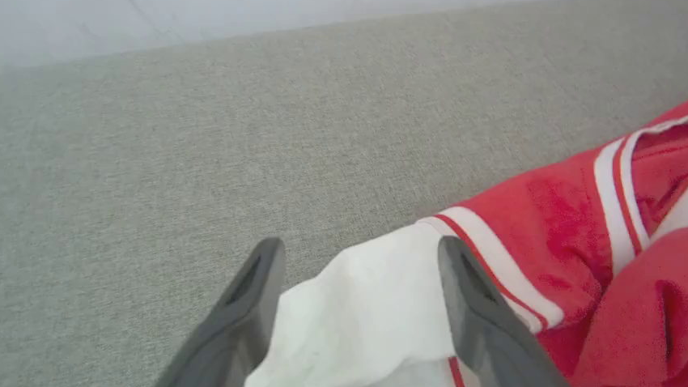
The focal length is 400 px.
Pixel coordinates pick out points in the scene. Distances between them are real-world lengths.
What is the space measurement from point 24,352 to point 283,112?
177mm

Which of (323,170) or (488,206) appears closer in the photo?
(488,206)

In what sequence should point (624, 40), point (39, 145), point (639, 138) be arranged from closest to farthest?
point (639, 138) < point (39, 145) < point (624, 40)

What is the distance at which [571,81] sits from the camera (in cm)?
28.0

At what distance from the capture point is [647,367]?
114mm

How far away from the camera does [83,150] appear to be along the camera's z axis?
0.813 feet

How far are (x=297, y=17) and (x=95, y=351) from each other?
1.299 feet

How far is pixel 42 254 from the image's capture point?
204mm

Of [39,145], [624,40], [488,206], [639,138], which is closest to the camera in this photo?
[488,206]

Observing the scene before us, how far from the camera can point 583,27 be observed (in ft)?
1.096

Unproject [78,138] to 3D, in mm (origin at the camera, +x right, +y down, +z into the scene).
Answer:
(-164, -34, 255)

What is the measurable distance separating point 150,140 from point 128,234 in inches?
2.69

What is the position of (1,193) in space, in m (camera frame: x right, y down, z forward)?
(-0.191, 0.000, 0.230)

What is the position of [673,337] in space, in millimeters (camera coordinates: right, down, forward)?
(105, 46, 116)

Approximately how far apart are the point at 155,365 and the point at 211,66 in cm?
21.3

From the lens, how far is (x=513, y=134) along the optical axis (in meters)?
0.243

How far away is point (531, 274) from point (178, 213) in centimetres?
17.3

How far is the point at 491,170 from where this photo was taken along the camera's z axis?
225 mm

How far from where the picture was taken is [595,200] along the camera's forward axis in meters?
0.169

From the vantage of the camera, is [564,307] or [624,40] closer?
[564,307]

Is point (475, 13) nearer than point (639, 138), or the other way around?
point (639, 138)

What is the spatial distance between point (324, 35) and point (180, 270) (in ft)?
0.745

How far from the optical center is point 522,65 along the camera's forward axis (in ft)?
0.959
